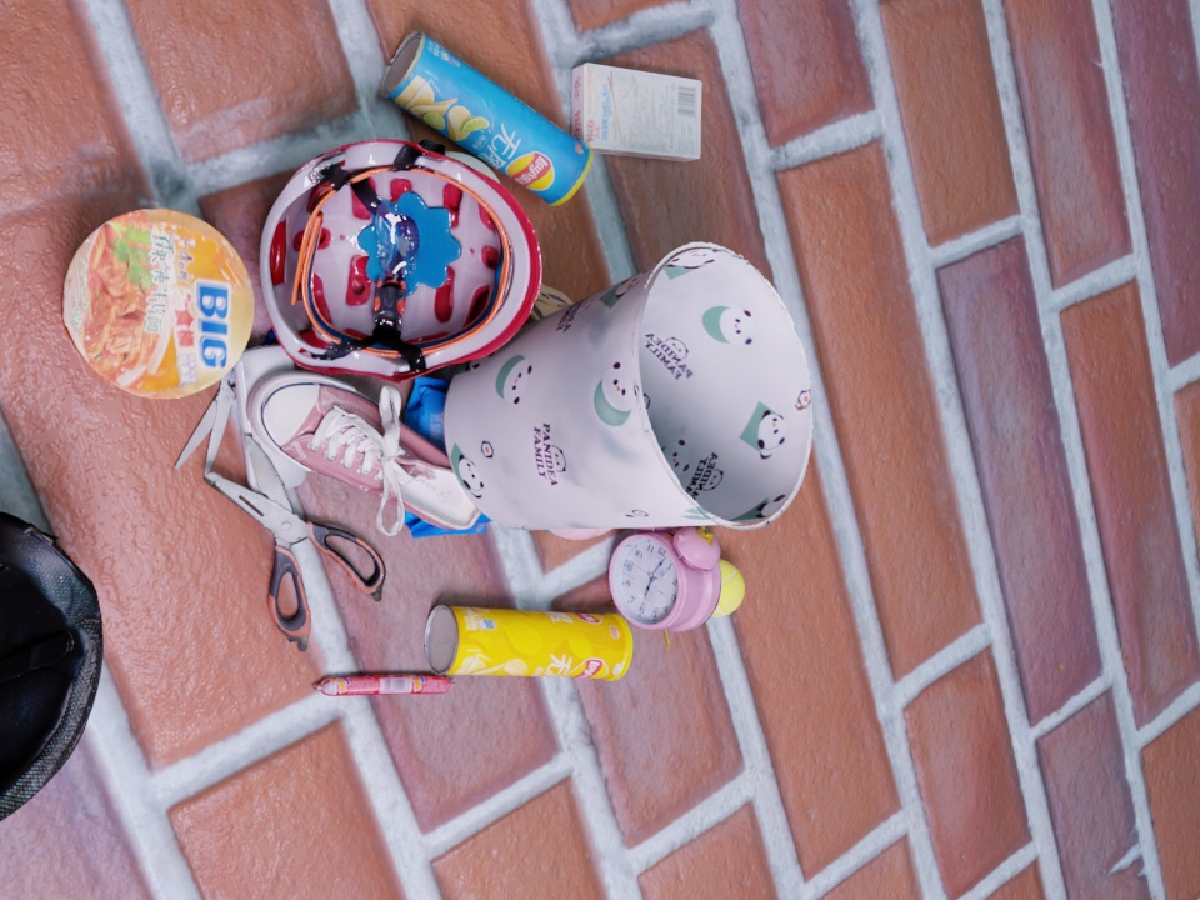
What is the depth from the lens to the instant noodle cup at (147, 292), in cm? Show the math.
Edges: (63, 303), (254, 303)
Actual size parallel to the image plane: about 15.9 cm
Apparent size = 254 - 63 = 191 px
Focal length: about 1150 px
Depth = focal length * actual size / apparent size = 1150 * 15.9 / 191 = 95.7 cm
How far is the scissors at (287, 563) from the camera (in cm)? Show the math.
Edges: (216, 471), (302, 650)
Actual size parallel to the image plane: about 18.5 cm
Apparent size = sqrt((302 - 216)^2 + (650 - 471)^2) = 199 px
Depth = focal length * actual size / apparent size = 1150 * 18.5 / 199 = 106.9 cm
